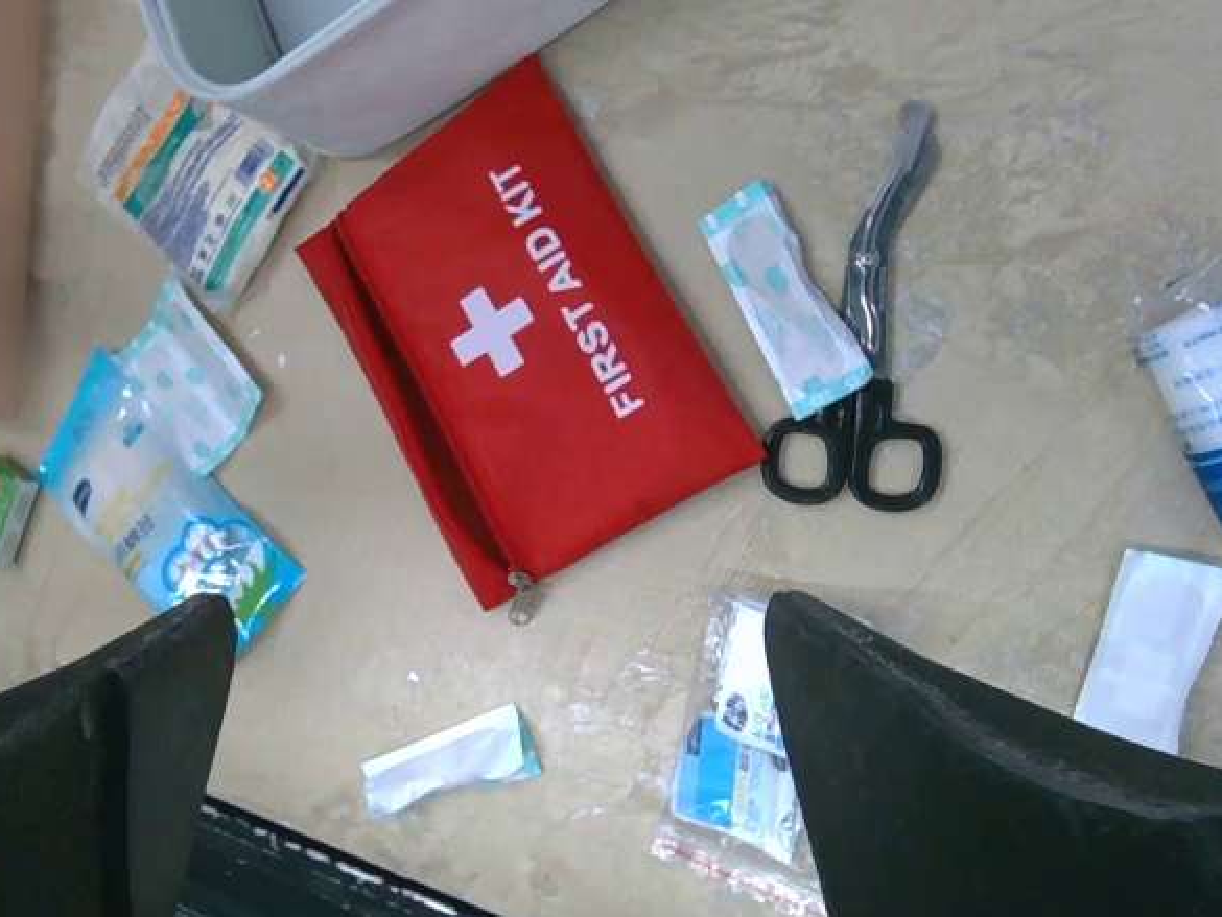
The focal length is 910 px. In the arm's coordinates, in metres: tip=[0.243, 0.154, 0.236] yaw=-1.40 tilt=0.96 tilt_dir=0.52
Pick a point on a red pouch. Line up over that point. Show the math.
Red pouch: at (554, 397)
Going straight down, the gripper lands at: (758, 543)
Error right in the image ≈ -0.076 m
Error up in the image ≈ 0.057 m
Image right, in the arm's axes = (cos(yaw), sin(yaw)) = (cos(-1.40), sin(-1.40)) = (0.170, -0.985)
Image up, in the arm's axes = (-sin(yaw), cos(yaw)) = (0.985, 0.170)
Move = error right * image right + error up * image up = -0.076 * (0.170, -0.985) + 0.057 * (0.985, 0.170) = (0.043, 0.085) m
Goal = tip + move = (0.243, 0.154) + (0.043, 0.085) = (0.286, 0.239) m
Length of the move = sqrt(0.043^2 + 0.085^2) = 0.095 m
Already lined up (within 0.02 m)? 0.095 >= 0.02, so no
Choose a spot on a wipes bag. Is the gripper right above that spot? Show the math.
Wipes bag: at (155, 512)
Going straight down, the gripper lands at: (758, 543)
Error right in the image ≈ -0.296 m
Error up in the image ≈ 0.009 m
Image right, in the arm's axes = (cos(yaw), sin(yaw)) = (cos(-1.40), sin(-1.40)) = (0.170, -0.985)
Image up, in the arm's axes = (-sin(yaw), cos(yaw)) = (0.985, 0.170)
Move = error right * image right + error up * image up = -0.296 * (0.170, -0.985) + 0.009 * (0.985, 0.170) = (-0.041, 0.293) m
Goal = tip + move = (0.243, 0.154) + (-0.041, 0.293) = (0.202, 0.447) m
Length of the move = sqrt((-0.041)^2 + 0.293^2) = 0.296 m
Lined up (within 0.02 m)? 0.296 >= 0.02, so no
